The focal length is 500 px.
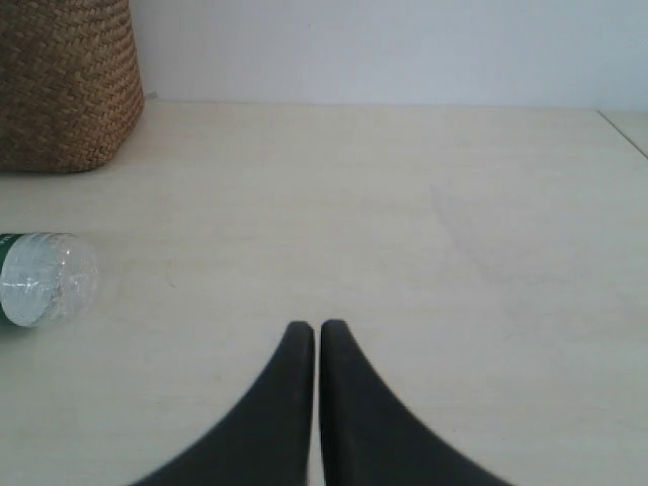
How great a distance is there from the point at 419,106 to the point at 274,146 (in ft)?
0.71

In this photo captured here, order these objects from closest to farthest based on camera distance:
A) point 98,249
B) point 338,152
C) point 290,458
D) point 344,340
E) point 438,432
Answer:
point 290,458, point 344,340, point 438,432, point 98,249, point 338,152

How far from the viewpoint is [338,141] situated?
582mm

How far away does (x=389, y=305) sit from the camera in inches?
14.50

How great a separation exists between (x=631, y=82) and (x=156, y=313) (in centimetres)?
63.1

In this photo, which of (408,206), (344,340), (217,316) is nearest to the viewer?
(344,340)

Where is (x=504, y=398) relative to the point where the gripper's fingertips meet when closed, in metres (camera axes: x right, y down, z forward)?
(0.111, 0.075, 0.185)

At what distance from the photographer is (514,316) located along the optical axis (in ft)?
1.18

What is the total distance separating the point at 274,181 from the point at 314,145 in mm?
91

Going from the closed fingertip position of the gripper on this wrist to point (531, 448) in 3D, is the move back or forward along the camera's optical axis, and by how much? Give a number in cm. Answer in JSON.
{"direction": "forward", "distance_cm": 16.0}

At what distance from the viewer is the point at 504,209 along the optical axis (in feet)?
1.55

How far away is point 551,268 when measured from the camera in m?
0.40

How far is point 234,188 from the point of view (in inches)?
19.53

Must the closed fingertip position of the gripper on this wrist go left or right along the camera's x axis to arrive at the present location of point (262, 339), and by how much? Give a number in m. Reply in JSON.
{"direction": "left", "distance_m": 0.040}

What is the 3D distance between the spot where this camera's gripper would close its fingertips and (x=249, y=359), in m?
0.22

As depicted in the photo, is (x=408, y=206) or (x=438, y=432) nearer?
(x=438, y=432)

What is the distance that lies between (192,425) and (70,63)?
0.34 meters

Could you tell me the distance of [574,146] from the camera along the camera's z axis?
0.58 m

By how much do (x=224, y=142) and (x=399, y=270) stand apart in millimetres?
281

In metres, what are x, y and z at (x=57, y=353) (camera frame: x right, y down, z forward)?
(-0.174, 0.086, 0.330)

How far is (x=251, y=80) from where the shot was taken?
2.099ft

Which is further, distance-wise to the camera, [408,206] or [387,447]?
[408,206]

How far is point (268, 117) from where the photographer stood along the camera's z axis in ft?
2.08

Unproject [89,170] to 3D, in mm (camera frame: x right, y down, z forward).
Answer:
(-239, -53, 516)

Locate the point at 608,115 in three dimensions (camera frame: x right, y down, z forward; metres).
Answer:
(0.370, -0.138, 0.653)

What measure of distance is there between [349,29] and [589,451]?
0.49m

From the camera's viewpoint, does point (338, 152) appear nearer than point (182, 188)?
No
